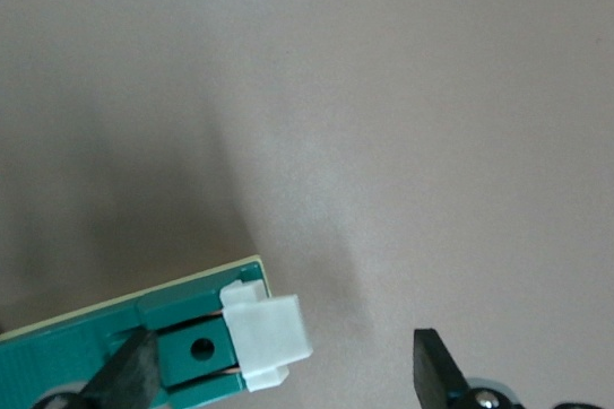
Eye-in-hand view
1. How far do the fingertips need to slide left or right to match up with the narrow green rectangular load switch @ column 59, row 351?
left: 90 mm
